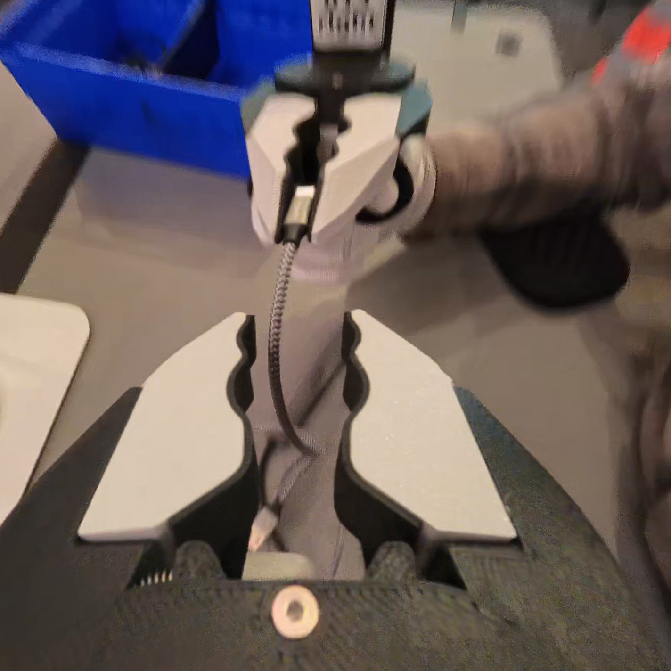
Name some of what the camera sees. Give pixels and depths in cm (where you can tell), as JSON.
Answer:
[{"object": "braided usb-c cable", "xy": [275, 338]}, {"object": "counter", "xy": [149, 249], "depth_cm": 36.5}, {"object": "blue bin", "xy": [139, 58], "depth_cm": 48.4}]

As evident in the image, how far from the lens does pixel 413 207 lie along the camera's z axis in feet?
0.927

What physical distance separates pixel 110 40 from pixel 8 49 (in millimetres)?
161

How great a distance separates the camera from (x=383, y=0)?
202 millimetres

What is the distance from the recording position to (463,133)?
319 millimetres

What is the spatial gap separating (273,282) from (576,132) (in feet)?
0.914

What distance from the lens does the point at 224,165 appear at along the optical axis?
403 millimetres

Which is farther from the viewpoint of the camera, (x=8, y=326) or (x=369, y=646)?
(x=8, y=326)

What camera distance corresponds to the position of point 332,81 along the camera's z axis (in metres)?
0.195

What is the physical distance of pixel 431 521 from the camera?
0.210 feet

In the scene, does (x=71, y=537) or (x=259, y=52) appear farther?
(x=259, y=52)

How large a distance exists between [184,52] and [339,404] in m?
0.398

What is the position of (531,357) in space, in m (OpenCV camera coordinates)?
(0.176, 0.021, 0.367)

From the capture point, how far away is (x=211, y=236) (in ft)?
1.250

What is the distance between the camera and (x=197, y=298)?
0.349m

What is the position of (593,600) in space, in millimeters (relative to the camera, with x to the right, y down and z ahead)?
(36, 38, 56)

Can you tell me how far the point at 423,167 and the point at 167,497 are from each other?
0.910ft
